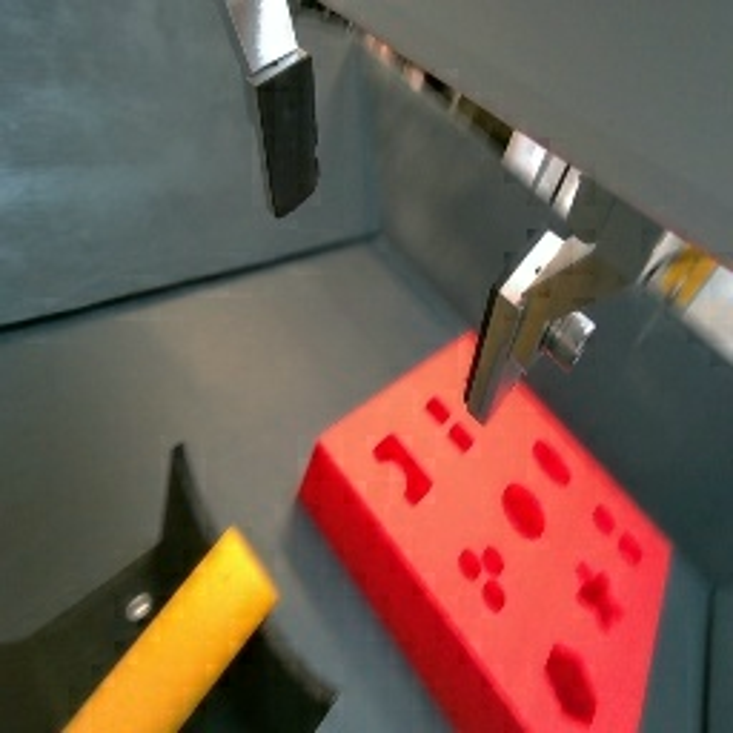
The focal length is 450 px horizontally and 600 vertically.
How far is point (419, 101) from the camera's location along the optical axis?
22.67 inches

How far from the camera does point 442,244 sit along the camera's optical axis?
1.911ft

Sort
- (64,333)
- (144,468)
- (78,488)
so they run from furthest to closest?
1. (64,333)
2. (144,468)
3. (78,488)

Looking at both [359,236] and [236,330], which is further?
[359,236]

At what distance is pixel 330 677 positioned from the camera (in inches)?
10.49

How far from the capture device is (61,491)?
26.6cm

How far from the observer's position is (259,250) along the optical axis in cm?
47.1

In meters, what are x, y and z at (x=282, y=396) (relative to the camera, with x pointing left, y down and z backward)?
(0.065, 0.019, -0.382)

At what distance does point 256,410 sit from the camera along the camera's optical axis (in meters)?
0.36

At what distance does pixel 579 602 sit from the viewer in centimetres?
30.9

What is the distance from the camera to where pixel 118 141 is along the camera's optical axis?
369 mm

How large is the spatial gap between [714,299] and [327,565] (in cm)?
47.7

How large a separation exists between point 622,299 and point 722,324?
116 millimetres

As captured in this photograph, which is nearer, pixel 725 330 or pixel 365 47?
pixel 725 330

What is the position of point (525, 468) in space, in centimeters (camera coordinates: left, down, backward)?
(-13.9, 6.4, -37.2)

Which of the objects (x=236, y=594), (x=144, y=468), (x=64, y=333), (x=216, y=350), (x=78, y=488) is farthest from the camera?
(x=216, y=350)

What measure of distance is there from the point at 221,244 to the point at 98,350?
14.5 centimetres

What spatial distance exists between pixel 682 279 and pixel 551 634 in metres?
0.37

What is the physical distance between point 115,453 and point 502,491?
277mm

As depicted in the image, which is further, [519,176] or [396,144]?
[396,144]

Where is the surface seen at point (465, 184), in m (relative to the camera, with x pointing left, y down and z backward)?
(-0.134, -0.171, -0.558)

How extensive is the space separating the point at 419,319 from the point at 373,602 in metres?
0.30

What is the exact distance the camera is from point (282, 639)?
0.21 metres
